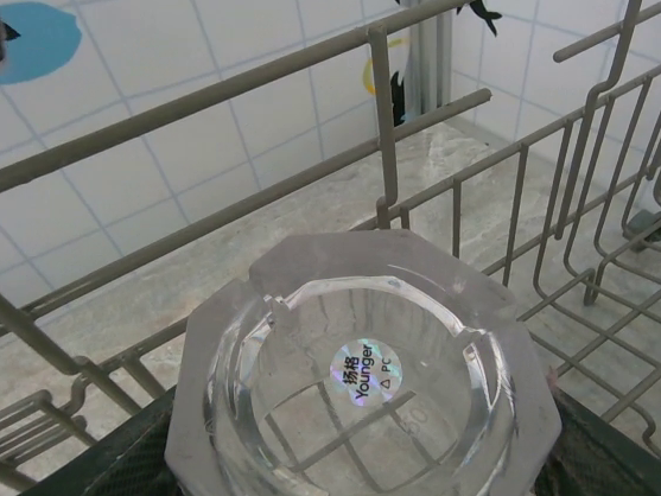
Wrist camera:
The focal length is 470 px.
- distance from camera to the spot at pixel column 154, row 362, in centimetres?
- 35.5cm
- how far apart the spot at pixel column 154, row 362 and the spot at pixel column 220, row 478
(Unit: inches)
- 12.1in
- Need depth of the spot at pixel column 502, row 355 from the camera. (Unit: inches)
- 3.3in
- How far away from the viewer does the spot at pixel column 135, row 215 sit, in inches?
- 17.9in
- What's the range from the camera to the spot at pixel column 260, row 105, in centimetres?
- 46.3cm
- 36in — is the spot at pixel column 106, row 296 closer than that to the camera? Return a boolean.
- True
